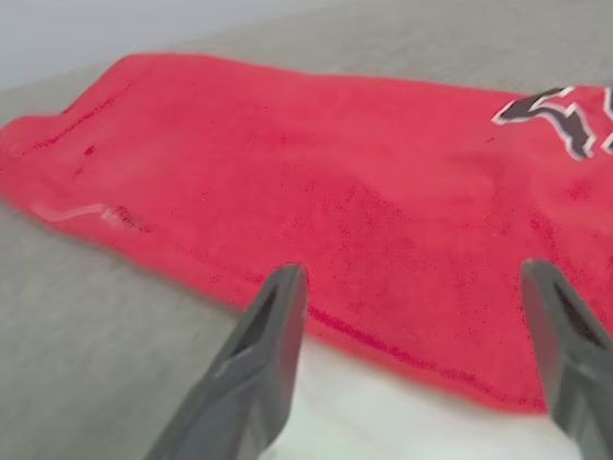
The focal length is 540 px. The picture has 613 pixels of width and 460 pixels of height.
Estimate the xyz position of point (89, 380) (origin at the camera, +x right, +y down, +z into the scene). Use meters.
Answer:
(-0.070, 0.049, 0.198)

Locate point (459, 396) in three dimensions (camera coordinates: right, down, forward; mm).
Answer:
(52, 58, 185)

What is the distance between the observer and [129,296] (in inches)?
8.68

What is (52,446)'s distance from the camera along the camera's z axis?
0.18m

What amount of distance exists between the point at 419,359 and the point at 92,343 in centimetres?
11.3

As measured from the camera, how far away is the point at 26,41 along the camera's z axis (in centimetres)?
42.8

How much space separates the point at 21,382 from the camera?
7.81 inches

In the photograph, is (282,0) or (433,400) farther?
(282,0)

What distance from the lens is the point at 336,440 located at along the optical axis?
178 millimetres

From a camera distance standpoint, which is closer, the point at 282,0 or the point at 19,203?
the point at 19,203

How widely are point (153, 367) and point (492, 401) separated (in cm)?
11.6

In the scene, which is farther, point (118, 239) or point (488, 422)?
point (118, 239)

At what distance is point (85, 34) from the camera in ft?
1.45

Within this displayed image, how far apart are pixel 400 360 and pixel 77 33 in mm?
375

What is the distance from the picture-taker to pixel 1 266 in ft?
0.76

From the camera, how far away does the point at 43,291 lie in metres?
0.22

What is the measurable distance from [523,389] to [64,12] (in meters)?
0.41
